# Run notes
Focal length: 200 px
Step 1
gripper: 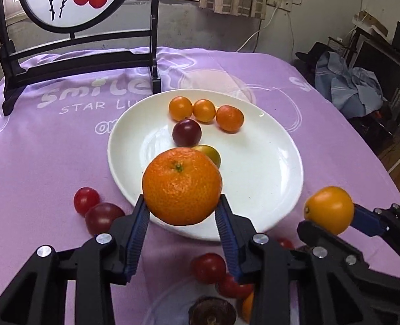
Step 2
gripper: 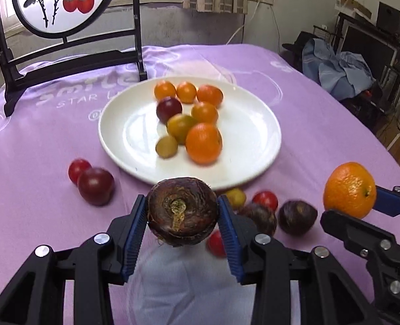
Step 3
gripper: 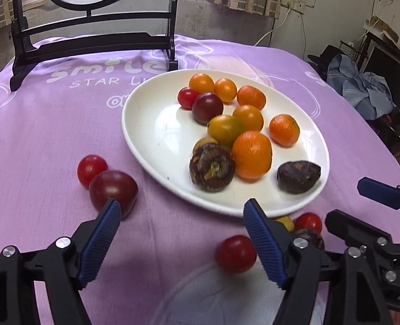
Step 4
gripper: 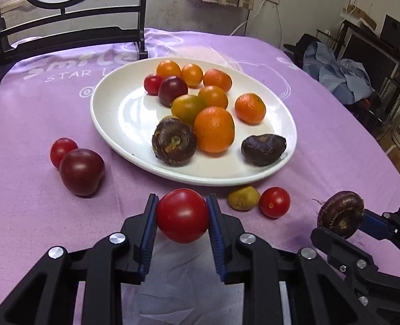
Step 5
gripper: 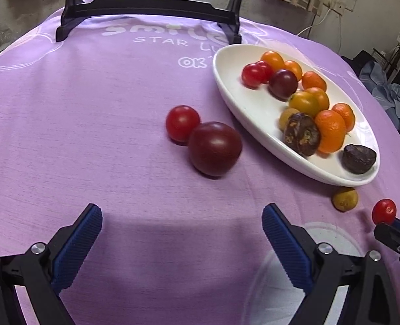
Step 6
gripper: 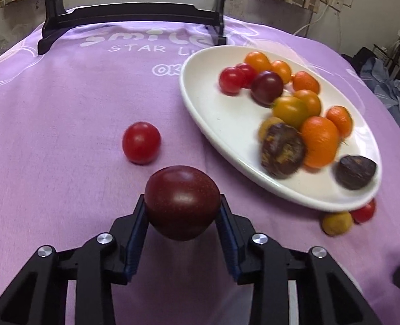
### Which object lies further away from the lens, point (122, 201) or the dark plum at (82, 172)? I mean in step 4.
point (122, 201)

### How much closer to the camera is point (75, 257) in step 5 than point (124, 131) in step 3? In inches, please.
4.2 inches

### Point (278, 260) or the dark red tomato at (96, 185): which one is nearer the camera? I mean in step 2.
point (278, 260)

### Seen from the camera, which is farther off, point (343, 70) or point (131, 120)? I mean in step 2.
point (343, 70)

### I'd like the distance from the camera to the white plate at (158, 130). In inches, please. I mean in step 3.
9.1 inches

